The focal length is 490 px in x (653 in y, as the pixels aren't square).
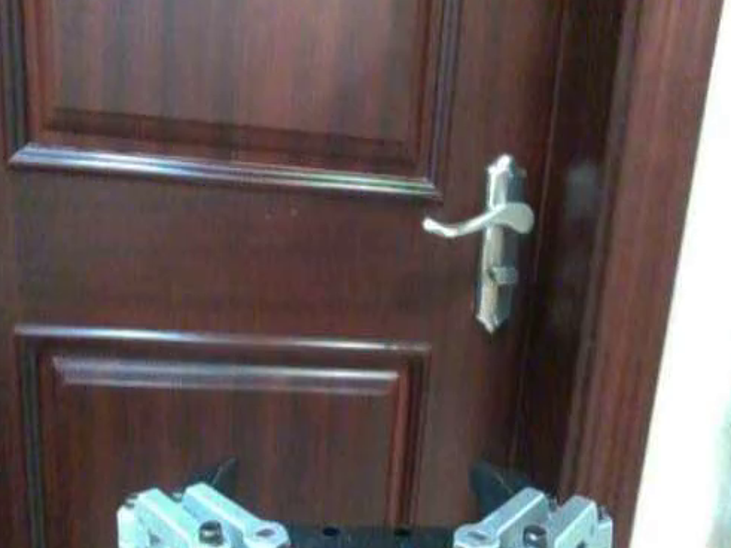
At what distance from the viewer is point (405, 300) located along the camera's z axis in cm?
57.7

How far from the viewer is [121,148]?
0.496m

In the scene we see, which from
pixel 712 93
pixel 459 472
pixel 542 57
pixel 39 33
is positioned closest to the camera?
pixel 39 33

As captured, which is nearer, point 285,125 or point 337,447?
point 285,125

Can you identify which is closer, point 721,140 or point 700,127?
point 700,127

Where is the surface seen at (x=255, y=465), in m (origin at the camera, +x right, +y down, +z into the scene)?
(-0.133, 0.173, 0.570)

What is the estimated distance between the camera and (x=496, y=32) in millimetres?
555

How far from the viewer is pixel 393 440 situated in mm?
600

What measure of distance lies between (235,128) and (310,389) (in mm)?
236

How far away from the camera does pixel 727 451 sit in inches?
22.29

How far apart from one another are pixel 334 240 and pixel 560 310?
0.254 m

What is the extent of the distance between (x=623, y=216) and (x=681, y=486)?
258mm

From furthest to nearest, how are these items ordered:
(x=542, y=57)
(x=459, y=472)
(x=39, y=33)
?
(x=459, y=472), (x=542, y=57), (x=39, y=33)

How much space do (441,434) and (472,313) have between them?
12.0cm

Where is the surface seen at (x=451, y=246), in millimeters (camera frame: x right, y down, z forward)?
(99, -23, 577)

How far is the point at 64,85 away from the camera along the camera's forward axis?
0.477 m

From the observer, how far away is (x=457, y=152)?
0.565m

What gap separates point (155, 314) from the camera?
52.5cm

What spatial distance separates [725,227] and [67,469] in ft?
2.442

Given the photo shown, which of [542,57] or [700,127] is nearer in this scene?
[700,127]

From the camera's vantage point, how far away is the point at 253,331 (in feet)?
1.799

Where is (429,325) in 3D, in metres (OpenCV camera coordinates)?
(0.075, 0.047, 0.587)

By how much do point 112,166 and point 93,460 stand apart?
256mm
